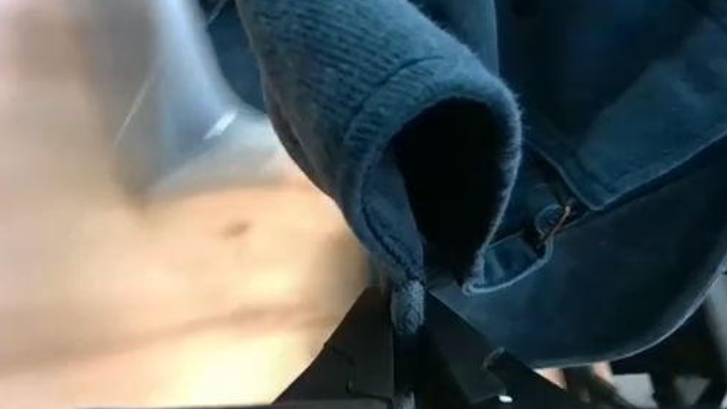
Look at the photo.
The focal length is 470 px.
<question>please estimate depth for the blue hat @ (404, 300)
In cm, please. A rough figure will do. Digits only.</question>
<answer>9</answer>
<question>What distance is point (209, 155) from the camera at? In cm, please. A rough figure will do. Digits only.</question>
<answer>37</answer>
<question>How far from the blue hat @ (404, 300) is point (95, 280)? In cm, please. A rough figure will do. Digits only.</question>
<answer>27</answer>
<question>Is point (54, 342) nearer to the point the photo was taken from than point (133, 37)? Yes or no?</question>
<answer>Yes</answer>
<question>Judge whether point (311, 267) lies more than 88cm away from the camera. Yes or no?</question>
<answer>No</answer>
